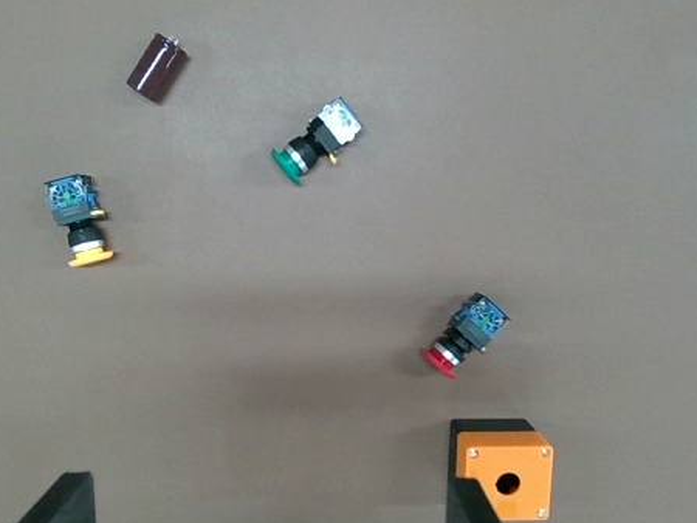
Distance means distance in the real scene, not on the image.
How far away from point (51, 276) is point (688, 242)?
23.57 inches

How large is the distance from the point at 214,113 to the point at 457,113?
0.718 feet

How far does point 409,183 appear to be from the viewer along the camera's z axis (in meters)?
0.554

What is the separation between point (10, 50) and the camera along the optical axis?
1.690 ft

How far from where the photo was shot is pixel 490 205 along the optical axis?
562mm

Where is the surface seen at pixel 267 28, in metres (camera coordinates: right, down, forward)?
(-0.072, -0.206, 0.527)

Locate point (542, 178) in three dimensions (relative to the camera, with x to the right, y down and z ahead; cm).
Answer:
(17.8, -7.6, 56.2)

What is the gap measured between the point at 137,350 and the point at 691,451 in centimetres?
55.5

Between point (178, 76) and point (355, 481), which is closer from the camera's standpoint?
point (178, 76)

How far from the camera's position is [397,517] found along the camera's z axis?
59.9 cm

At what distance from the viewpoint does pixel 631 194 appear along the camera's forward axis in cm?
56.9

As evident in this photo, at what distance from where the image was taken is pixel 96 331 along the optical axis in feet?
1.818

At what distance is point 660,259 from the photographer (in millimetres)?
579

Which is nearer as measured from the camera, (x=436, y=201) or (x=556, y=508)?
(x=436, y=201)

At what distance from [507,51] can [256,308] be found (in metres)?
0.325

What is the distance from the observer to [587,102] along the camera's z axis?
0.555 m

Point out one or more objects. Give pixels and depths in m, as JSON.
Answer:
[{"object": "button", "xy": [79, 217], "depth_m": 0.510}]

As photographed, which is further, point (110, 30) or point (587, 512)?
point (587, 512)
